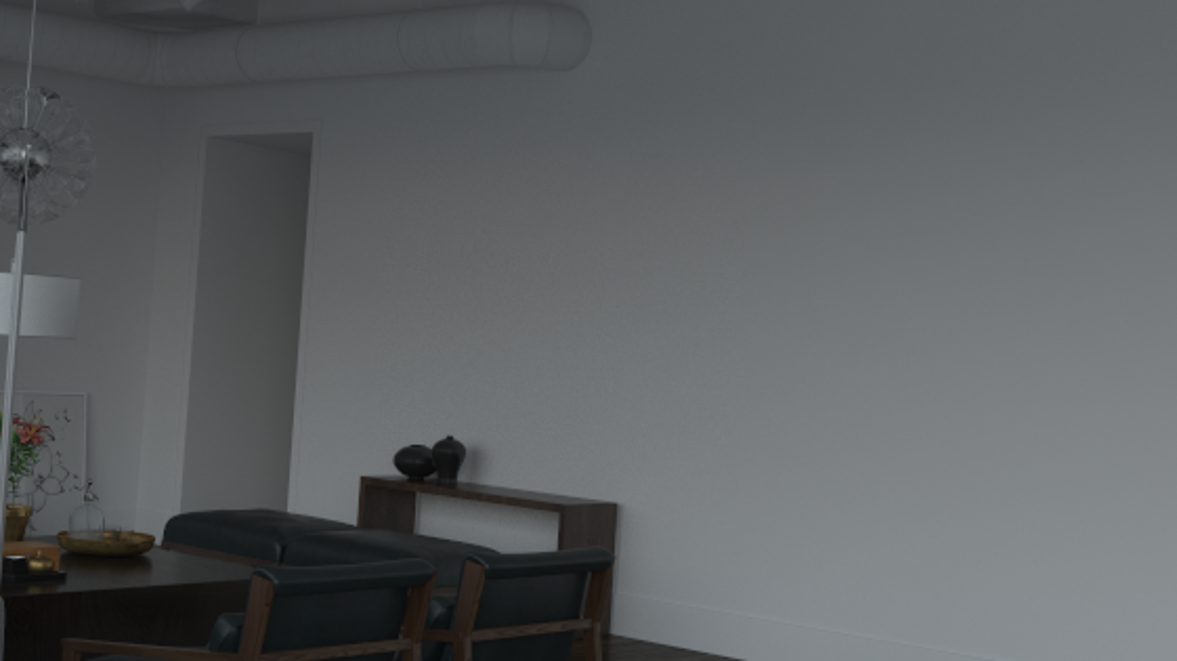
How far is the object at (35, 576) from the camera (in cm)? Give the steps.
Edges: (3, 577), (66, 575)
Real size ~ 22.4 cm
Apparent size = sqrt((66 - 3)**2 + (577 - 575)**2) = 63 px
Focal length ~ 1860 px
Distance = focal length * real size / apparent size = 1860 * 22.4 / 63 = 661.3 cm
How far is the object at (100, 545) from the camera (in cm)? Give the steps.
Edges: (57, 543), (155, 543)
Real size ~ 38.8 cm
Apparent size = 155 - 57 = 98 px
Distance = focal length * real size / apparent size = 1860 * 38.8 / 98 = 736.4 cm
